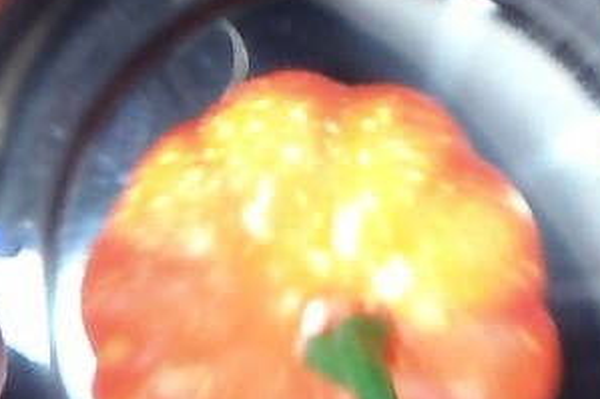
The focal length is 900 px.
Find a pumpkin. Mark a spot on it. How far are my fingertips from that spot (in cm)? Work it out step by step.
Where the fingertips would meet: at (322, 320), depth: about 13.4 cm
Pumpkin: at (318, 319), depth: about 12.3 cm
Ahead = object depth - fingertip depth = 12.3 - 13.4 = -1.1 cm
Right of the fingertips: about -0.1 cm
Down from the fingertips: about -0.2 cm
Distance = sqrt(ahead^2 + right^2 + down^2) = sqrt((-1.1)^2 + (-0.1)^2 + (-0.2)^2) = 1.1 cm
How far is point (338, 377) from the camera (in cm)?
11.9
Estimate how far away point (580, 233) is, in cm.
19.9
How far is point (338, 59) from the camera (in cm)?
20.3
